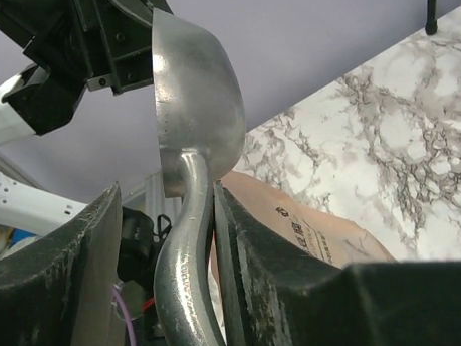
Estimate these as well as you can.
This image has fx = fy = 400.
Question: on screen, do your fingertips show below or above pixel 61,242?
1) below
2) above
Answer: 2

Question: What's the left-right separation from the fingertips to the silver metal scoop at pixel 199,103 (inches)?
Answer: right by 0.5 inches

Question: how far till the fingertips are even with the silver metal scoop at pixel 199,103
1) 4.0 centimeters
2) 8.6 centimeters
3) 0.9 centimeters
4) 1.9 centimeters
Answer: 1

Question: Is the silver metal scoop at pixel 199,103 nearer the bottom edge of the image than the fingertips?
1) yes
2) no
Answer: 2

